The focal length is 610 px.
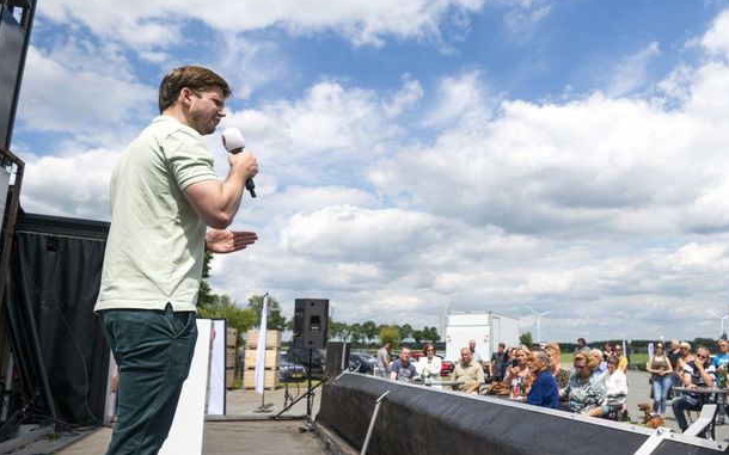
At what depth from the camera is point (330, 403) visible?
306 inches

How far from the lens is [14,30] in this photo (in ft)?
27.4

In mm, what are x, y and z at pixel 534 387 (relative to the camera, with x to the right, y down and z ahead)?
(1838, 1721, 6371)

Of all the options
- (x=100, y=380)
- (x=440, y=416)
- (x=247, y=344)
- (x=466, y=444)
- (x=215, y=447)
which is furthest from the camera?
(x=247, y=344)

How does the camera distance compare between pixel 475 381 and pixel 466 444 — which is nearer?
pixel 466 444

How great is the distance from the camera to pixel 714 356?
1151cm

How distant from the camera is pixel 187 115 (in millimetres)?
2684

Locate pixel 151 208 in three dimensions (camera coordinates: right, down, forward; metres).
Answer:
(-0.78, -0.07, 2.43)

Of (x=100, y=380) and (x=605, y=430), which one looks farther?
(x=100, y=380)

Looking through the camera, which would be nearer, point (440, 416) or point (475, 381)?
point (440, 416)

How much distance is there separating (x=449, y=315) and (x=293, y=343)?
1224 centimetres

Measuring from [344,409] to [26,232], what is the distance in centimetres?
605

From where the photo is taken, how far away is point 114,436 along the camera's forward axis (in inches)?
91.6

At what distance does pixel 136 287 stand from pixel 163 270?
0.10 metres

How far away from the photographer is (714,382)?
33.2ft

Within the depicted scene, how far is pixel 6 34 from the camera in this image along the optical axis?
8148 millimetres

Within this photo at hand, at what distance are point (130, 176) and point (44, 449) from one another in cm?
627

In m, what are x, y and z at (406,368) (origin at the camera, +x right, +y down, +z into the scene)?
(1.24, 3.93, 17.06)

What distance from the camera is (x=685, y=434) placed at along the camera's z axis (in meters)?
1.71

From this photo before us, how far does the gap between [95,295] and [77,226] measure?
1120mm

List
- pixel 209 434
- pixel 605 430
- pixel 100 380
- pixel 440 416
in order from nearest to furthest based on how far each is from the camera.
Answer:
pixel 605 430, pixel 440 416, pixel 209 434, pixel 100 380

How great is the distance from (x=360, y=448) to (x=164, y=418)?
3.58m

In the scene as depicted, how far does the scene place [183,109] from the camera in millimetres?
2686
